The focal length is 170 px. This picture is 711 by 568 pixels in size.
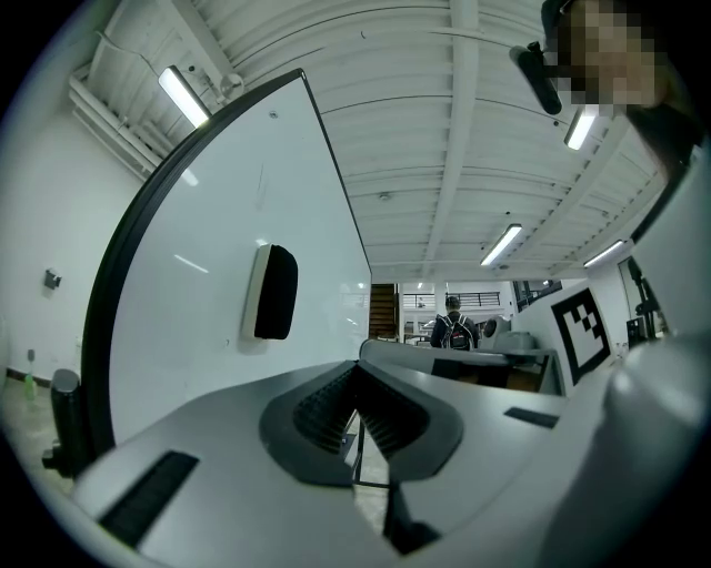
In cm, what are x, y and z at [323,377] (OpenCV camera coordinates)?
(-1.7, 5.1, 8.1)

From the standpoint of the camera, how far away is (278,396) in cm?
5.8

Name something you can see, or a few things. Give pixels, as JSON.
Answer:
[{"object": "board", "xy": [189, 333]}, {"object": "eraser", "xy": [272, 293]}]

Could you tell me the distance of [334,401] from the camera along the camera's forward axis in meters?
0.08

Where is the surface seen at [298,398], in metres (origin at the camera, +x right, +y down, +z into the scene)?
(-0.024, 0.048, 0.059)

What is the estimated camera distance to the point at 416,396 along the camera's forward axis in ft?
0.20

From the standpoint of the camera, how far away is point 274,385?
0.07 meters

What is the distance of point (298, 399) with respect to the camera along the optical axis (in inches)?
2.29

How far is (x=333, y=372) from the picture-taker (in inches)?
3.53

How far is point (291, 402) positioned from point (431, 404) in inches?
2.17

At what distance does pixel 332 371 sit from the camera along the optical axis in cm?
9.1

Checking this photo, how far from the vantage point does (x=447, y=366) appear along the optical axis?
0.08 meters

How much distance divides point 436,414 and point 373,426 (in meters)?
0.06
